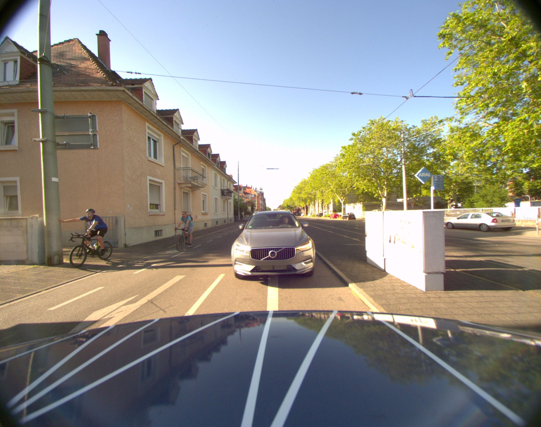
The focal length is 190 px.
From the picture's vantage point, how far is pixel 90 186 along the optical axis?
9199mm

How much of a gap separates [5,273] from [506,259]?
14.7m

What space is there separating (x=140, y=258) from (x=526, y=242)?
58.4 ft

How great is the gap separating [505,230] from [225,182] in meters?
29.1

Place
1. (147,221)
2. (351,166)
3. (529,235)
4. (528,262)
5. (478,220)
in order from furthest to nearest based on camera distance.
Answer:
(351,166), (478,220), (529,235), (147,221), (528,262)

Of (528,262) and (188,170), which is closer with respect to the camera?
(528,262)

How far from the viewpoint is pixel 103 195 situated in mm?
9223

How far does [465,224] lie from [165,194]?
22849 millimetres

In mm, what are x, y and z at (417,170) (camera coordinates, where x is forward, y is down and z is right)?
(26859, -6387, 20589)

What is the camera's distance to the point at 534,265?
5107 millimetres

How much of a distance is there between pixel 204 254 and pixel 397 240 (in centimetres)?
718

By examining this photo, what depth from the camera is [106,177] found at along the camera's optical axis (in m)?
9.21

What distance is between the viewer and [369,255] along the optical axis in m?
5.05

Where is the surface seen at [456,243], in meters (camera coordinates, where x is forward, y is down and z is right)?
(8.63, 1.25, 8.38)

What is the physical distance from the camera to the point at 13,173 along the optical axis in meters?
9.21

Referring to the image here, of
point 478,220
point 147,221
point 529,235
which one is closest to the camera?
point 147,221

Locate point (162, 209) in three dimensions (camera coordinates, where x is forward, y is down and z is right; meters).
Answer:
(12.57, -0.40, -7.20)

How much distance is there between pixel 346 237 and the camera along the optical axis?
37.8 feet

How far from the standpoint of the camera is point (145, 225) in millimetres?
10830

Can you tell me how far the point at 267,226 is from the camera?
7.28 metres

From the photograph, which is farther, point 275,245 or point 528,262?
point 528,262

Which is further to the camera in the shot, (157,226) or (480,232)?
(480,232)

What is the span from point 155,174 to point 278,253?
11.4 meters
